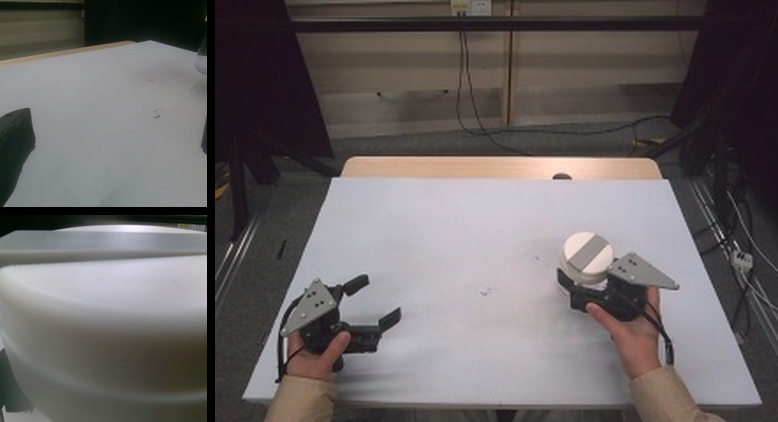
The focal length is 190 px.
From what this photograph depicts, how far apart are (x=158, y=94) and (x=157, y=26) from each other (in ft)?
2.40

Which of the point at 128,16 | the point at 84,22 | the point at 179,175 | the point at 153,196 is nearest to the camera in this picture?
the point at 153,196

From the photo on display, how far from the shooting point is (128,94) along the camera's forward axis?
0.33m

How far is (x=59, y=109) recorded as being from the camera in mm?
268

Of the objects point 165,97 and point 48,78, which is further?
point 48,78

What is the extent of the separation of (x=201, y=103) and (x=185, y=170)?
0.541ft

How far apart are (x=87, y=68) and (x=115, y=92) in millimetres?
118

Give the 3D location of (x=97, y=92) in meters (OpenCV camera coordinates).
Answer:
(-0.011, -0.018, 0.321)

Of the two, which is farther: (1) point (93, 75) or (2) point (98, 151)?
(1) point (93, 75)

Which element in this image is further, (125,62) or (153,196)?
(125,62)

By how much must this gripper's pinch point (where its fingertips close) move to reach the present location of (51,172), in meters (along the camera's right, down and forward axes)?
(-0.057, 0.059, 0.064)

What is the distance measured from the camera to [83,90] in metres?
0.32

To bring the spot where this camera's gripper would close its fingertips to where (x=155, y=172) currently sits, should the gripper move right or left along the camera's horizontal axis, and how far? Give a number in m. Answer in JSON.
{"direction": "right", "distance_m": 0.045}

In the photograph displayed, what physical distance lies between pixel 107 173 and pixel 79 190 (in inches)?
1.24

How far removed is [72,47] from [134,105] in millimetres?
1692

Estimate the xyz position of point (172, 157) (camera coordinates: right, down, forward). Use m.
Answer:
(0.077, 0.060, 0.208)

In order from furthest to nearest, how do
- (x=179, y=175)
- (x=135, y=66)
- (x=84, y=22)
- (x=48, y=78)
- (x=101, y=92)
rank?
(x=84, y=22)
(x=135, y=66)
(x=48, y=78)
(x=101, y=92)
(x=179, y=175)

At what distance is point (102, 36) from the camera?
58.30 inches

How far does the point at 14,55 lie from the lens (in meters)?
1.50

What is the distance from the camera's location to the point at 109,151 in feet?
0.68

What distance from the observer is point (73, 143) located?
21.4 centimetres

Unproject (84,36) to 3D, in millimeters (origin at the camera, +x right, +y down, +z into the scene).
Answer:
(-199, -681, 1902)

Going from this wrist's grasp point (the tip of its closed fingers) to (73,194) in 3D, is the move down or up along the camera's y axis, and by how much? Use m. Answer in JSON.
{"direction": "down", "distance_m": 0.071}

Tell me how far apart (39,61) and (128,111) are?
256 mm

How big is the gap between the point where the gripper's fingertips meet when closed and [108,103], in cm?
18.1

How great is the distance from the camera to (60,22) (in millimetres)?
1632

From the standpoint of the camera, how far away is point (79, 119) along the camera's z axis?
0.832 ft
